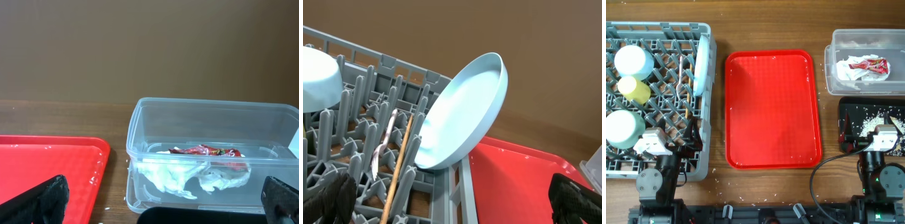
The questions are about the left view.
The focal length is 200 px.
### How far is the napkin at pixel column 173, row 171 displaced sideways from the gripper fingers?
right 1.1 centimeters

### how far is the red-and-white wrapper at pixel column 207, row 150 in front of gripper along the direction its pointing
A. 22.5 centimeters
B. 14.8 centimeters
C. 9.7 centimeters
A

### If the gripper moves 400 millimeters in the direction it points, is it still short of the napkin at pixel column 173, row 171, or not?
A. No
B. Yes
A

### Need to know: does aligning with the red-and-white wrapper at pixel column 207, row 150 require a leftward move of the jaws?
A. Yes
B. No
B

